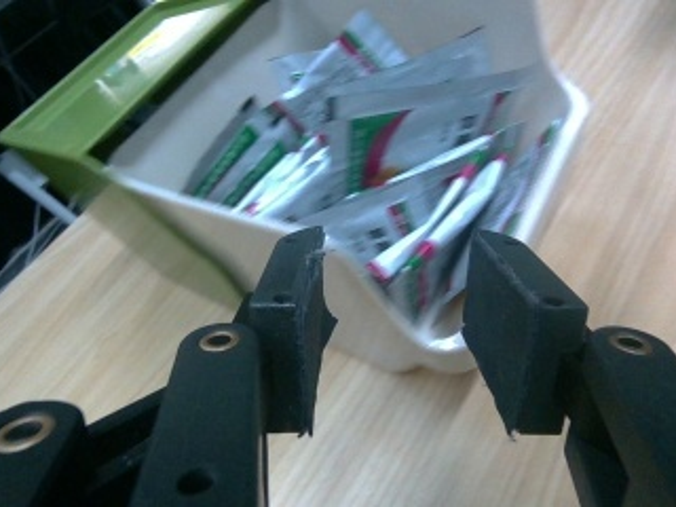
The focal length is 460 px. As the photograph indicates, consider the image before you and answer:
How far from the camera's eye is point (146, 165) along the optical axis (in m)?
0.202

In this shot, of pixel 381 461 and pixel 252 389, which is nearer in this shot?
pixel 252 389

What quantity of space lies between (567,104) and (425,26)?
2.76 inches

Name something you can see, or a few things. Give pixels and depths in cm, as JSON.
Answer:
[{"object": "sachets", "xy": [404, 159], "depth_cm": 19.5}]

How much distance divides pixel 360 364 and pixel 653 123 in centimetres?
19.6

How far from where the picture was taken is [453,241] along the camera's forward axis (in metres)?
0.162

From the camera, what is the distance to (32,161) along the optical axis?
248mm

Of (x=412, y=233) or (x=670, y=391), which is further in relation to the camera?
(x=412, y=233)

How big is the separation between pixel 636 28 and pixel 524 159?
188 millimetres

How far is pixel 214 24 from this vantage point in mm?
210

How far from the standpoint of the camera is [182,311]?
0.306m

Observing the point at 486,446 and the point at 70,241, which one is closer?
the point at 486,446

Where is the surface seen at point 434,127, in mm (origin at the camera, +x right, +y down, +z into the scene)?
(40, -52, 190)

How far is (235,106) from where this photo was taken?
9.12 inches

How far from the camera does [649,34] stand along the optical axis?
0.893 ft

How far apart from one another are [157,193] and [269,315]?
0.109m

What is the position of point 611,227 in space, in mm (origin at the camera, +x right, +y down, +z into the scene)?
(127, -12, 207)

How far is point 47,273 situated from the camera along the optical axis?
0.419 m
